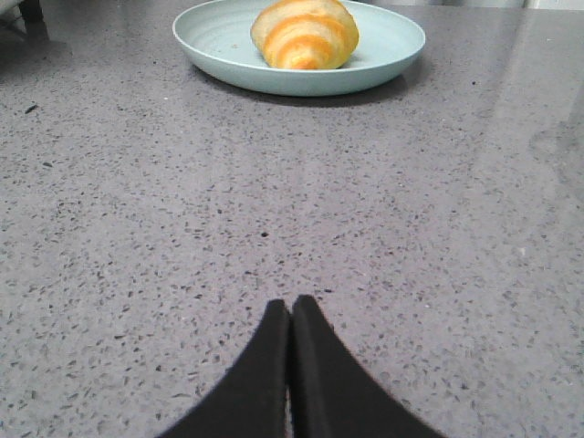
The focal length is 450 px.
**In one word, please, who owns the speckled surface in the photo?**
Unknown

**The plate near (219, 41) or the surface at (349, 391), farther from camera? Answer in a sentence.**
Comparing the plate near (219, 41) with the surface at (349, 391), the object at greater depth is the plate near (219, 41).

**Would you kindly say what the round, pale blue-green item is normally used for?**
Serving or holding food

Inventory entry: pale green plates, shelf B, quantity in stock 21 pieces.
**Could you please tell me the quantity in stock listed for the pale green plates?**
The listed quantity in stock is 21 pieces.

**From the camera, how far is the surface at (297, 344), in centimeters? No need to be exact. Answer in a sentence.**
The surface at (297, 344) lies at roughly 9 cm from the camera.

**I'd like to know which is nearer the camera: the surface at (400, 397) or the surface at (324, 140). Answer in a sentence.**
Of the surface at (324, 140) and the surface at (400, 397), the one nearer the lens is the surface at (400, 397).

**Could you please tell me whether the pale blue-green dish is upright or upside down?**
It is upright

**The surface at (345, 37) is how far from the camera, in centimeters? No need to be exact. Answer in a sentence.**
Looking through the camera, the surface at (345, 37) is about 34 cm away.

